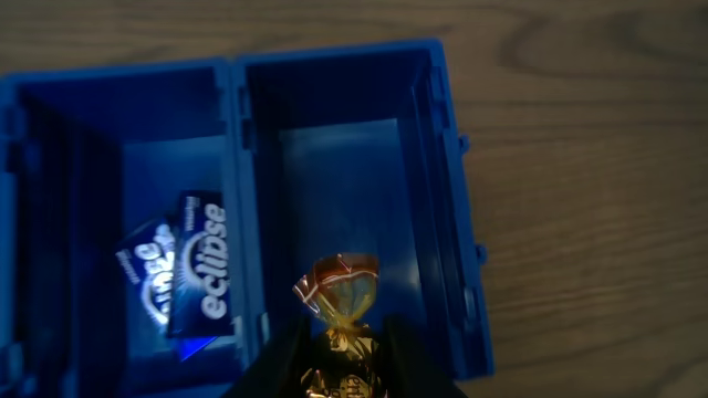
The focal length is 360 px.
Is there a gold-wrapped candy in this image? (yes/no)
yes
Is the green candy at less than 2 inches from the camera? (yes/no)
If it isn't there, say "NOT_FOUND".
NOT_FOUND
Are the camera and the spot at pixel (572, 236) separated by more than 7 inches? (yes/no)
yes
Distance of the spot at pixel (101, 100) from the lens? [inches] Answer in a sentence.
The spot at pixel (101, 100) sits about 7.0 inches away.
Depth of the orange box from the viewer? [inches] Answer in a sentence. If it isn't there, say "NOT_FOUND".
NOT_FOUND
